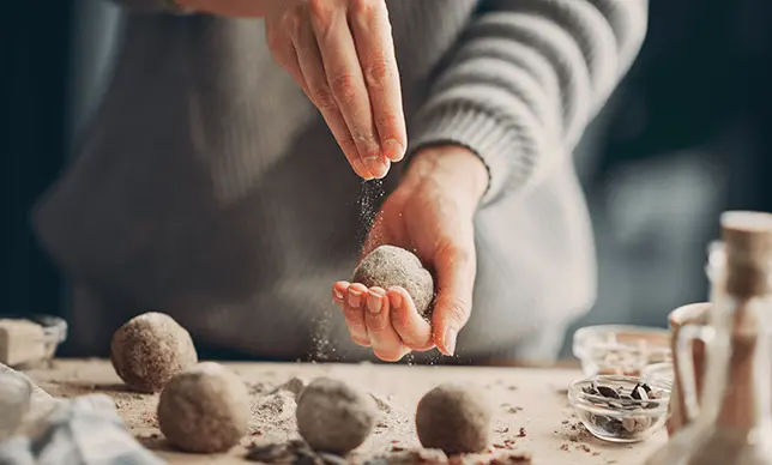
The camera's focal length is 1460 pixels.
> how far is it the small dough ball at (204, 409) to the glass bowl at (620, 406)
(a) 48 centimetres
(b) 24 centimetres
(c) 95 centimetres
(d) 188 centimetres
b
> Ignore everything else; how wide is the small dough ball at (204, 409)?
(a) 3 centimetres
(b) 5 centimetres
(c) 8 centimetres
b
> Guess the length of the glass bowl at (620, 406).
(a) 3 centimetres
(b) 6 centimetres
b
